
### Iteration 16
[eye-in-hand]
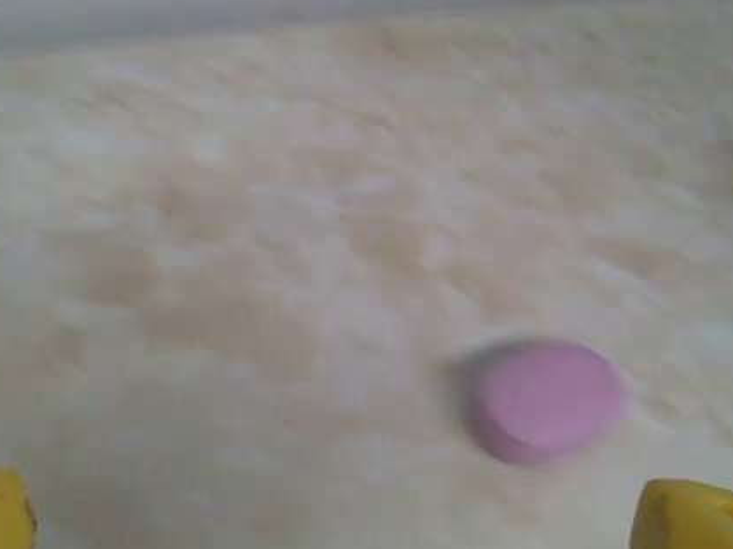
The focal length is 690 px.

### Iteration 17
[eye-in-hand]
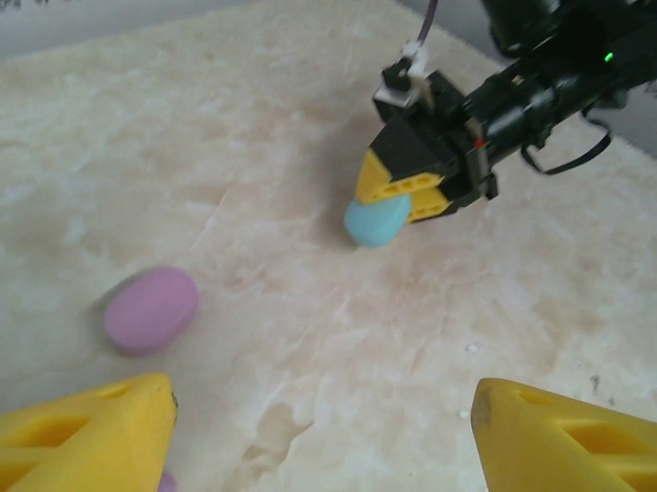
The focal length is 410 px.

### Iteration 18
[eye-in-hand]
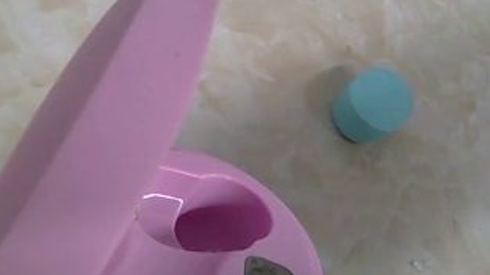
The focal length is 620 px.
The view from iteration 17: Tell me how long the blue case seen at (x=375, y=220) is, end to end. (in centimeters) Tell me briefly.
The span of the blue case seen at (x=375, y=220) along its longest direction is 4.7 cm.

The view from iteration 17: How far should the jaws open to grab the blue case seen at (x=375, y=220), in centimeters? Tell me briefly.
Width-wise, the blue case seen at (x=375, y=220) comes in at 3.3 cm.

